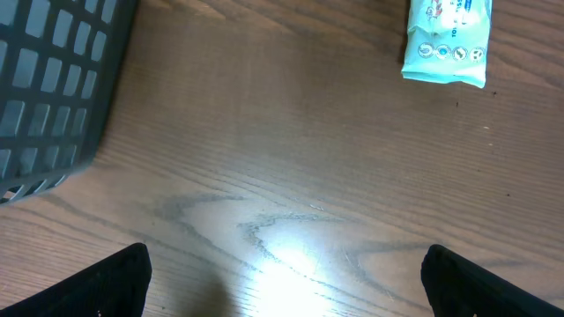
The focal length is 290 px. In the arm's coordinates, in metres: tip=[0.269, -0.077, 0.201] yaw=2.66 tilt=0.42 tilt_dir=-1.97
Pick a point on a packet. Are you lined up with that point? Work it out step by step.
Packet: at (449, 25)
Spot straight below the gripper: (290, 183)
Offset right in the image ≈ 0.144 m
Offset up in the image ≈ 0.151 m
Image right, in the arm's axes = (cos(yaw), sin(yaw)) = (cos(2.66), sin(2.66)) = (-0.886, 0.463)
Image up, in the arm's axes = (-sin(yaw), cos(yaw)) = (-0.463, -0.886)
Move = offset right × image right + offset up × image up = 0.144 × (-0.886, 0.463) + 0.151 × (-0.463, -0.886) = (-0.197, -0.067) m
New position = tip + move = (0.269, -0.077) + (-0.197, -0.067) = (0.072, -0.144) m
Distance to move = √((-0.197)² + (-0.067)²) = 0.208 m
Lined up (within 0.02 m)? 0.208 ≥ 0.02, so no
